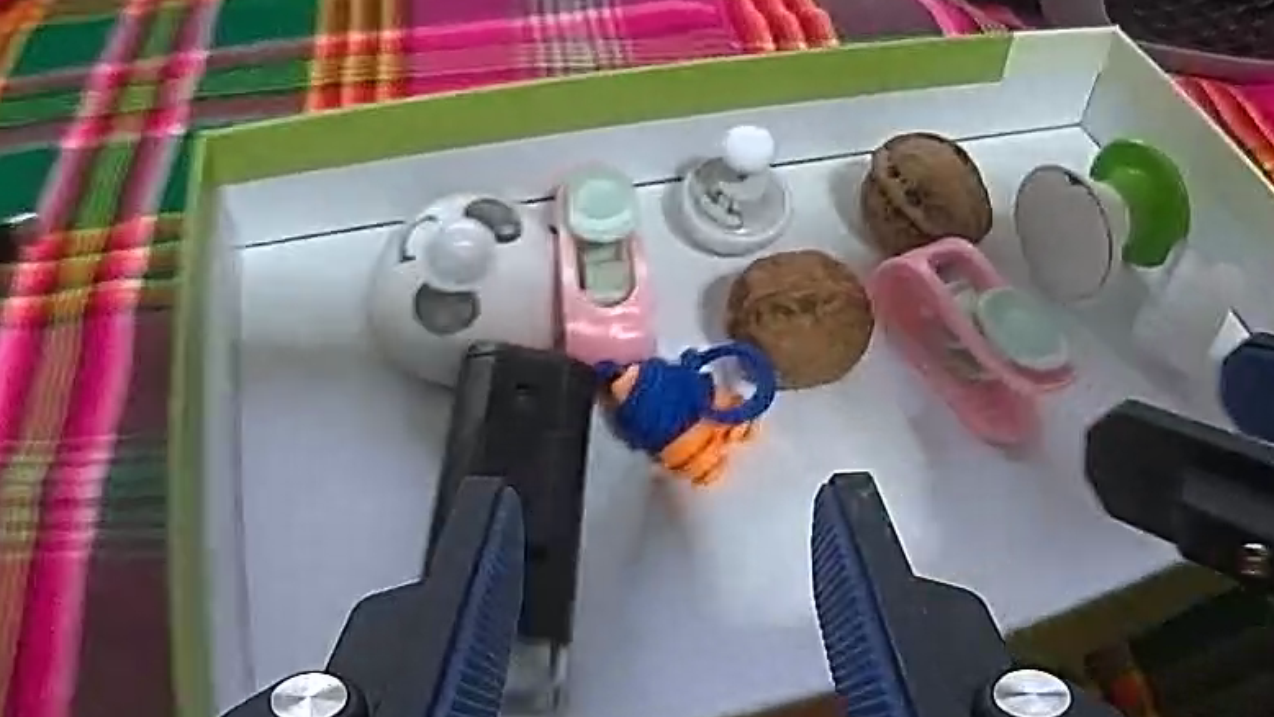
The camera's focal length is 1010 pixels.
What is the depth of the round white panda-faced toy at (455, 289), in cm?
20.5
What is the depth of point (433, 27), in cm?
29.9
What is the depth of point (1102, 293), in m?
0.223
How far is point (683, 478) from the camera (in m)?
0.190
